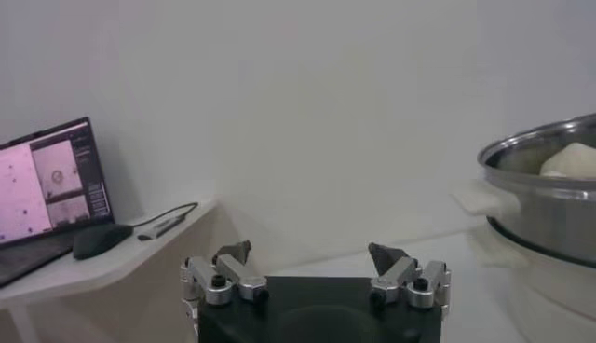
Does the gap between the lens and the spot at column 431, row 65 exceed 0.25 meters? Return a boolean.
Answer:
true
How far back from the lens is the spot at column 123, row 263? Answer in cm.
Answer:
41.6 centimeters
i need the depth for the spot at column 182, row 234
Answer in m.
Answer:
0.757 meters
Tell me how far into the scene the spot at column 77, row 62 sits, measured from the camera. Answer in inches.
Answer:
29.2 inches
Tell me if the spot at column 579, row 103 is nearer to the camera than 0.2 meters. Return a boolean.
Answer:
false
